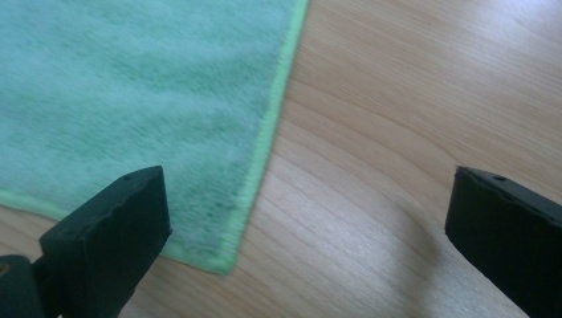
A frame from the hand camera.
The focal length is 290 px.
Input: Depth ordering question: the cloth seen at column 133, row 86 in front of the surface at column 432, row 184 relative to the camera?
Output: no
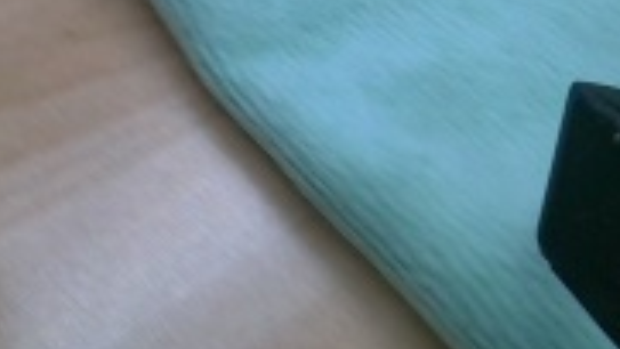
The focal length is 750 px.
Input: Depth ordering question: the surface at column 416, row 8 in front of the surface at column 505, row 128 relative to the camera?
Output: no
